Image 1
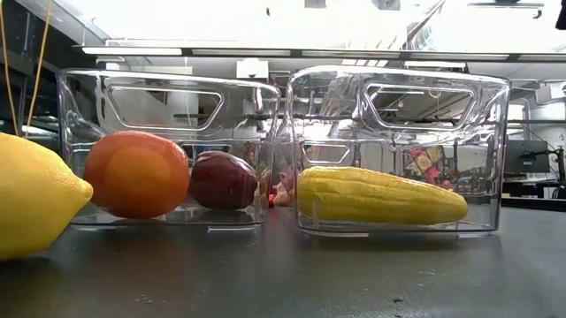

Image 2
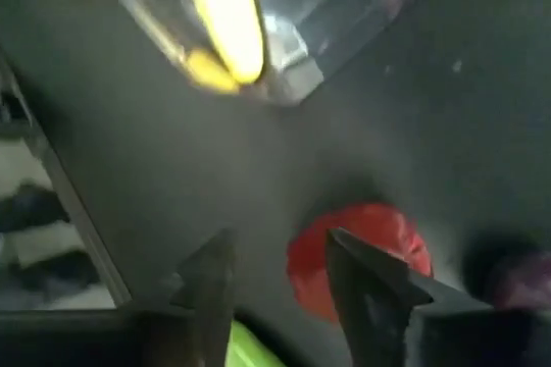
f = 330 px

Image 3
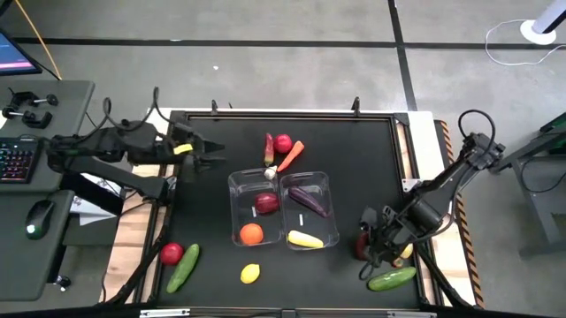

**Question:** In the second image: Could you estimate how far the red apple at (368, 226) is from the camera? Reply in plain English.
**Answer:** 0.188 m from the camera.

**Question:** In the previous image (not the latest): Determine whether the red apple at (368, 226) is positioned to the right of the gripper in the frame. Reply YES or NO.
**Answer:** YES

